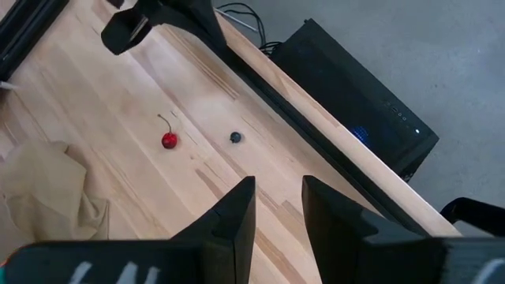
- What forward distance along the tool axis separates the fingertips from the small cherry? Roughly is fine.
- approximately 25 cm
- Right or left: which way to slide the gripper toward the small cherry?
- left
